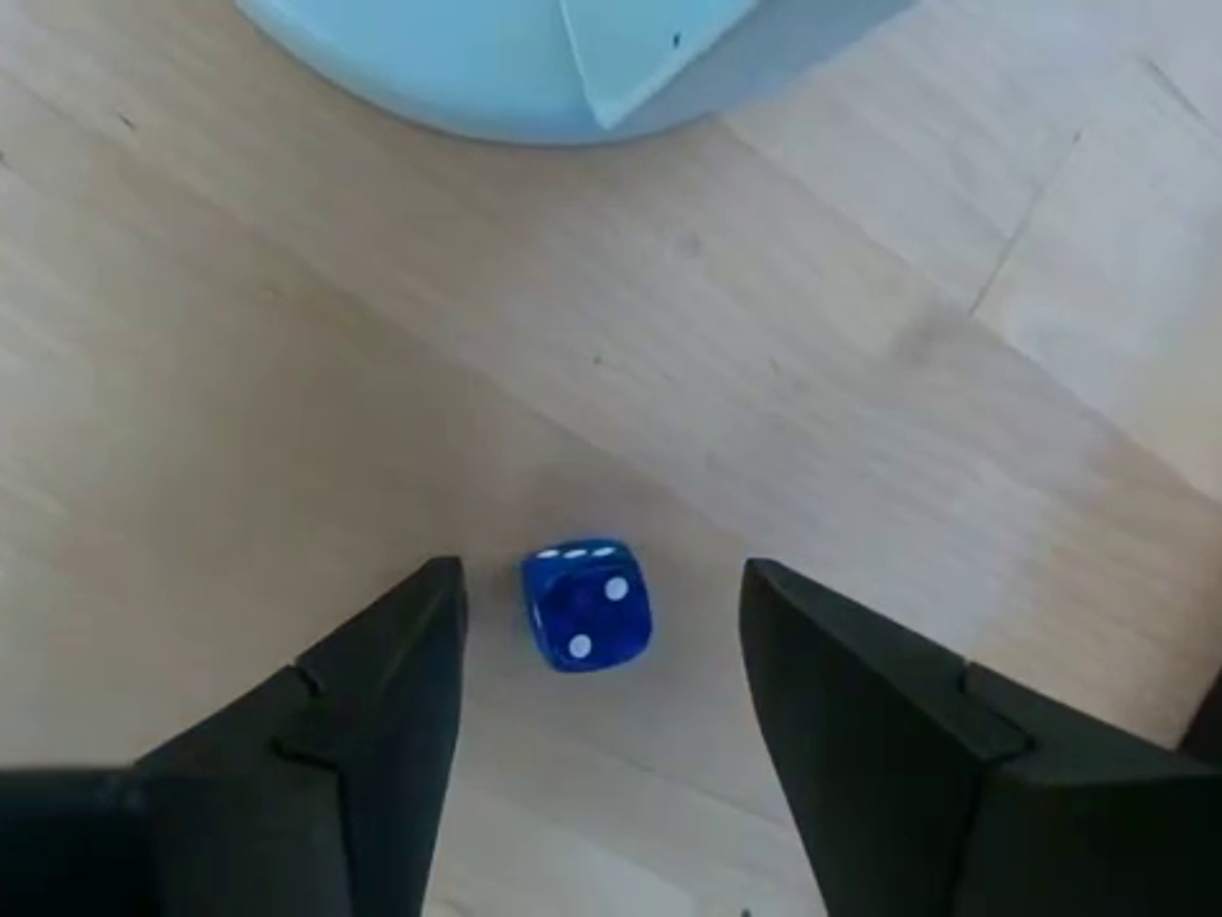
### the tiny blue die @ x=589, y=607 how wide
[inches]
0.6 in

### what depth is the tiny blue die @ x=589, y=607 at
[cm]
10.9 cm

